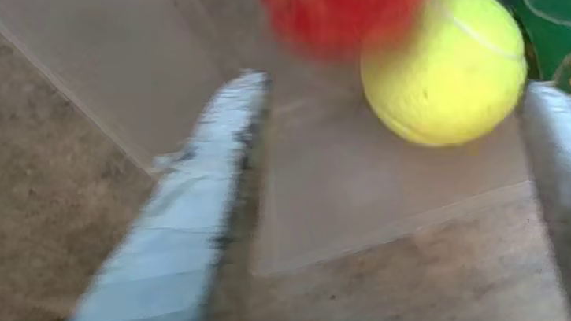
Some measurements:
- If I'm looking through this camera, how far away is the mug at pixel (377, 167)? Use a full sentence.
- I'd need a view that shows the mug, and this one doesn't.
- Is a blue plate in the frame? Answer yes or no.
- no
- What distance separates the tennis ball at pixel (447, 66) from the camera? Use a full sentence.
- Seen from the camera, the tennis ball at pixel (447, 66) lies at a depth of 174 millimetres.
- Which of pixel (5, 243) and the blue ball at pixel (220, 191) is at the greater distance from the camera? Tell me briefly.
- I can't spot any blue ball.
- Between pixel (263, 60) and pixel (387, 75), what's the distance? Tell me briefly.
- The Euclidean distance from pixel (263, 60) to pixel (387, 75) measures 69 millimetres.
